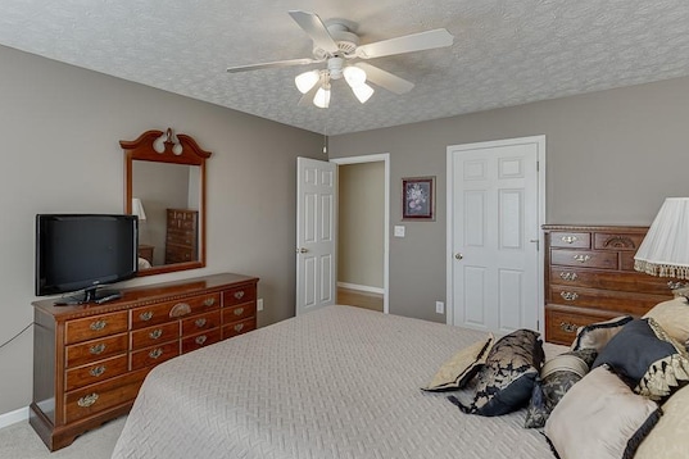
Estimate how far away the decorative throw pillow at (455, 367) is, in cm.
153.5
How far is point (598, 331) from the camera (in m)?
1.570
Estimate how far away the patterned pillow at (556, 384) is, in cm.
131.5
